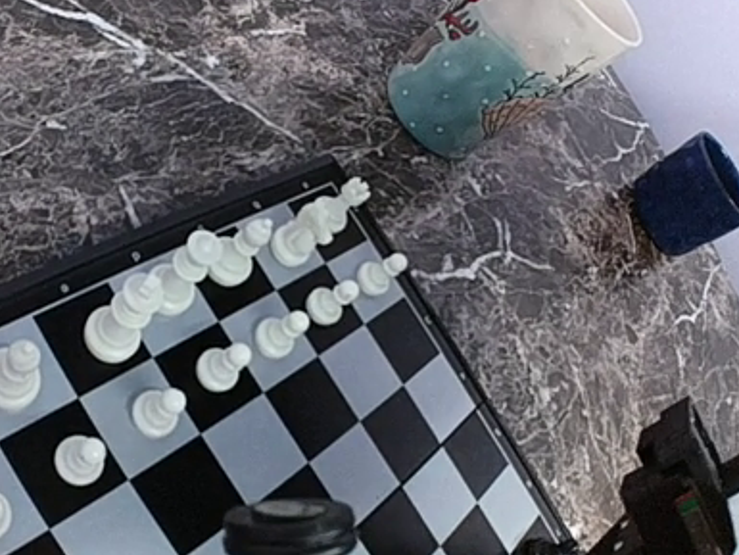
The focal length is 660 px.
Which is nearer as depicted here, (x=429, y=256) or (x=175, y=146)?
(x=175, y=146)

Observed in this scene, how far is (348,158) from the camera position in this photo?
0.35 meters

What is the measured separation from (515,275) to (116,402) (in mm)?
267

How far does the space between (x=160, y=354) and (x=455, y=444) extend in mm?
141

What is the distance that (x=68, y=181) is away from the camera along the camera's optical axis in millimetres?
245

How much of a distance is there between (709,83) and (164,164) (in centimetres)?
68.1

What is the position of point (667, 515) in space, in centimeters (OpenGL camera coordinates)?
(8.7, -6.7, -16.9)

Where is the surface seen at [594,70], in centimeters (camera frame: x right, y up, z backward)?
(12.5, 11.2, -33.7)

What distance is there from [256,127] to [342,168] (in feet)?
0.17

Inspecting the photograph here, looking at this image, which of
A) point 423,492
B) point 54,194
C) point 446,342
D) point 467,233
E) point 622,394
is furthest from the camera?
point 622,394

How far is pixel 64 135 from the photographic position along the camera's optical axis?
0.25 meters

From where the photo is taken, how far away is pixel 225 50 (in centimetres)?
33.2

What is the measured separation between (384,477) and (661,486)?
0.12 m

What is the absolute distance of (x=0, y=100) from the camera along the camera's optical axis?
239mm

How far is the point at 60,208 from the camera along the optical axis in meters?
0.24

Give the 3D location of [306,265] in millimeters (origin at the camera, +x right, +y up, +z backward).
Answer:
(-27, 5, -281)

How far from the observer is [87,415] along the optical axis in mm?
197

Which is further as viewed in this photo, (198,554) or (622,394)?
(622,394)

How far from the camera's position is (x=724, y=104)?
69.4 centimetres

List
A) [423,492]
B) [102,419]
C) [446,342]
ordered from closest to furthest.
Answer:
1. [102,419]
2. [423,492]
3. [446,342]

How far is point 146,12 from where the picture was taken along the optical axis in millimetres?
310

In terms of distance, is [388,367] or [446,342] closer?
[388,367]

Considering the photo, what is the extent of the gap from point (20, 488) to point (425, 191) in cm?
27.5
